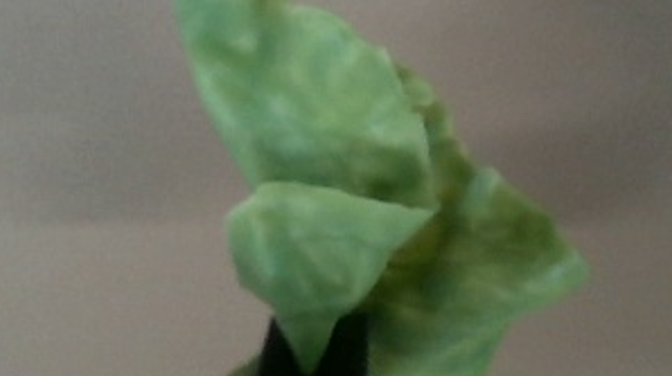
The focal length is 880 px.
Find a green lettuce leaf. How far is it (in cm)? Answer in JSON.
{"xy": [373, 217], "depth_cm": 13.8}
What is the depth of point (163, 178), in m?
0.341
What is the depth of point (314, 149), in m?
0.145
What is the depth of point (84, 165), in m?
0.341
